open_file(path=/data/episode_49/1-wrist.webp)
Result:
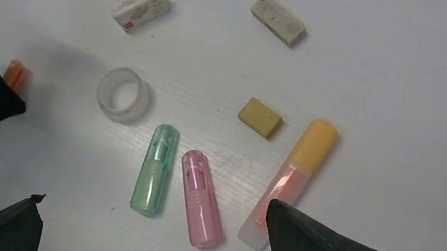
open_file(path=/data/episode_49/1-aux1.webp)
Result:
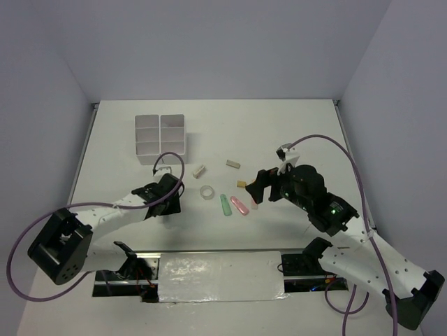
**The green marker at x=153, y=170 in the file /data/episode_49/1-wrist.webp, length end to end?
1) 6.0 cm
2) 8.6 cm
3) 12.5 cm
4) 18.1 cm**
2)

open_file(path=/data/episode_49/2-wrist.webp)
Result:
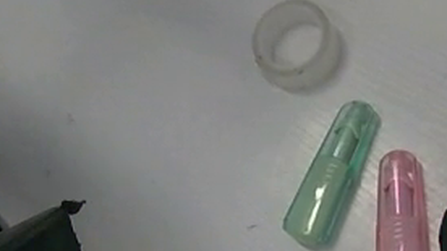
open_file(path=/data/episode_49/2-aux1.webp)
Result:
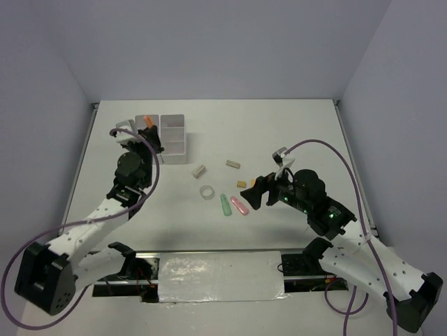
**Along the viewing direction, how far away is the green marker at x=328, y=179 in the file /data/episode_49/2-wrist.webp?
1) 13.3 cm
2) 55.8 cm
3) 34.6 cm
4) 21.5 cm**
3)

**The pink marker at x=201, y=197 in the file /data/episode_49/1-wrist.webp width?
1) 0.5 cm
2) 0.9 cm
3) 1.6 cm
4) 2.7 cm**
4)

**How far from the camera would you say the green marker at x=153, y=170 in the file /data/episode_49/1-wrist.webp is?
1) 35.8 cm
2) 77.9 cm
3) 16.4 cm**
1)

